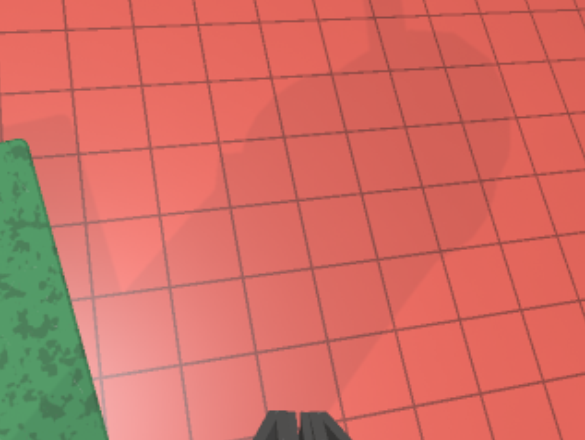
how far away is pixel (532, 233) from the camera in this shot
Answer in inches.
11.5 in
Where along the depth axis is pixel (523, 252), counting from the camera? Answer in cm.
28.8 cm
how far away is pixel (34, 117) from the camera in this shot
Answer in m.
0.249 m
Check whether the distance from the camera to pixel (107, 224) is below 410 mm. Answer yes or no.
yes
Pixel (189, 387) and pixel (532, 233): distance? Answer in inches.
5.8 in
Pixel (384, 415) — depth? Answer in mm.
253 mm
